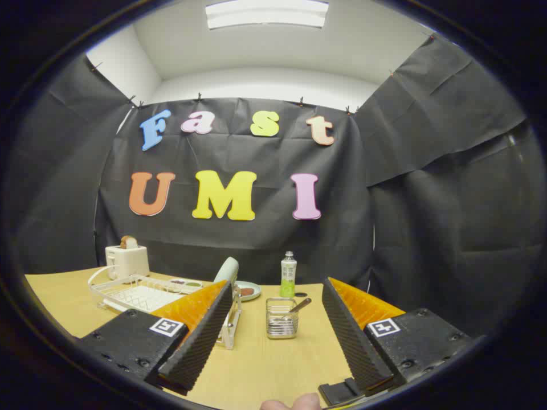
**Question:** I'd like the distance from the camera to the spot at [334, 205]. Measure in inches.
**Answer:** About 41.1 in.

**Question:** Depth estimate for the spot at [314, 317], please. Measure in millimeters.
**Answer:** 429 mm, roughly.

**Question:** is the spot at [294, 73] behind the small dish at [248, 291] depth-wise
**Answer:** yes

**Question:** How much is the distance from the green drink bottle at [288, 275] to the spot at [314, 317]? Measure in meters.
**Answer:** approx 0.227 m

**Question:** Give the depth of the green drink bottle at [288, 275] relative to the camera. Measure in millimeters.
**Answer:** The depth is 633 mm.

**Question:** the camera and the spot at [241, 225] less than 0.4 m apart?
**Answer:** no

